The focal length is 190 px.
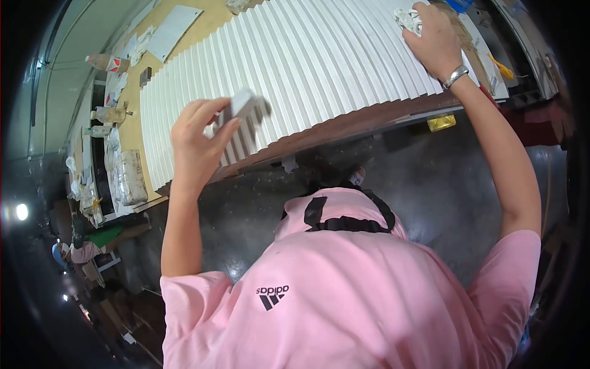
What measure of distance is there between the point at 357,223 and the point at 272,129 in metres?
0.218

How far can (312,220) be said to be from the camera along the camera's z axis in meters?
0.350

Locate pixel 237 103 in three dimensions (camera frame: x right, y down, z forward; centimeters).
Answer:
(-7.6, -10.3, 23.2)

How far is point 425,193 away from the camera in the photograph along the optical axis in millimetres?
1161

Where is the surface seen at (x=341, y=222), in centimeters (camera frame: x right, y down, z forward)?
(8.6, 7.7, 32.5)

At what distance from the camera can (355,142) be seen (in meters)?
1.245

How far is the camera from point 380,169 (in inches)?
48.49

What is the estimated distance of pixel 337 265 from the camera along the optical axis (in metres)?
0.198

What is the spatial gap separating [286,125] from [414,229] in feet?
4.640

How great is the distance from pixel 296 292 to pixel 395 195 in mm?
1283

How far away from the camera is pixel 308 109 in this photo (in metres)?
0.253

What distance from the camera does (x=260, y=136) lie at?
27.6cm

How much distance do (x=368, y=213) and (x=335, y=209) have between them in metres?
0.070

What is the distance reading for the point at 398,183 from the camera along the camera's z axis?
3.954 feet

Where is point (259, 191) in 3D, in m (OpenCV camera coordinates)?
(-0.266, 0.092, 1.444)

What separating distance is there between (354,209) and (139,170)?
796 mm

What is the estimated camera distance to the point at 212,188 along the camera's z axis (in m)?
1.520

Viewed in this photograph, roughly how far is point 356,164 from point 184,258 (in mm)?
1197
